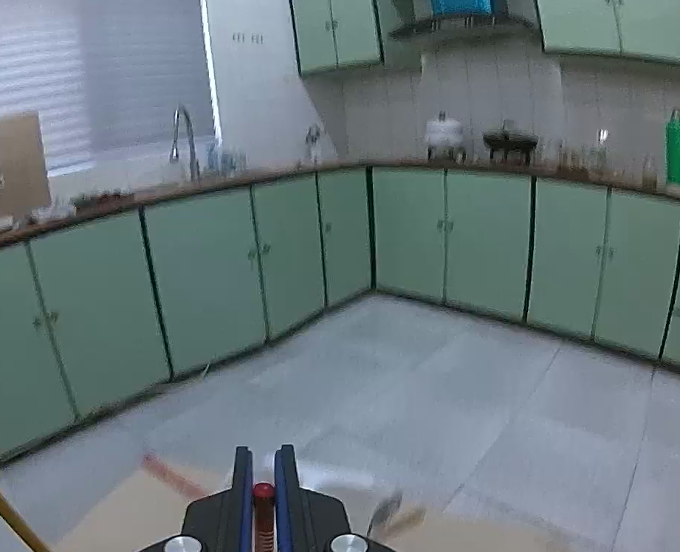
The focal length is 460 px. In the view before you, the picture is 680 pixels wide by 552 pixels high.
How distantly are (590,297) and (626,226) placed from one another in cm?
37.2

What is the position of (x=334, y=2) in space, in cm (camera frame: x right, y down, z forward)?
(4.1, -163.9, 235.5)

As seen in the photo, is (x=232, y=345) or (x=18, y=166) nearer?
(x=18, y=166)

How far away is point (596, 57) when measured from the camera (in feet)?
5.49

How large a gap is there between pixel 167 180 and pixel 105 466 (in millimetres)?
1419

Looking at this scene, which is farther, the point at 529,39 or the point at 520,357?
the point at 529,39

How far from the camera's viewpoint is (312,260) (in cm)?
220.1

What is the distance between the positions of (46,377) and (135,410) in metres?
0.39

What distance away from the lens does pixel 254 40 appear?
240.2cm

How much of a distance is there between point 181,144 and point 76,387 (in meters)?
1.30

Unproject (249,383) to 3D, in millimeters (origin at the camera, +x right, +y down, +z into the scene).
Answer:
(-355, 422, 1725)

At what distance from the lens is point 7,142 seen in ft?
4.03

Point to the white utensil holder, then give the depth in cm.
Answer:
(337, 477), 37.0 cm

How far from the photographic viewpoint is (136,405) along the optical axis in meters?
1.57

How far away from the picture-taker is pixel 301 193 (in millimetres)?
2086

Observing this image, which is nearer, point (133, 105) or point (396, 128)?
point (133, 105)

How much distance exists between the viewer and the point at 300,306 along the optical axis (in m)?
2.16

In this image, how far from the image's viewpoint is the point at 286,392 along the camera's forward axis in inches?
65.56
